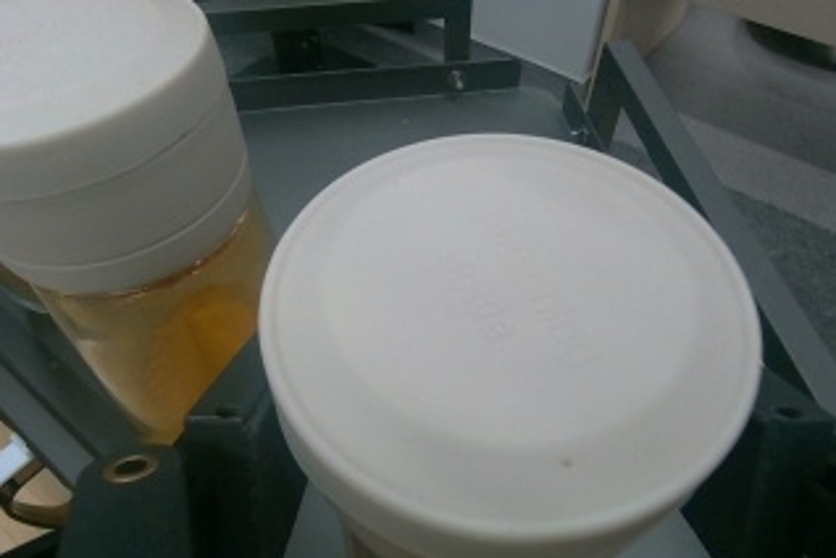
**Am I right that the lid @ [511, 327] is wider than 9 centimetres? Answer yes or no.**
No

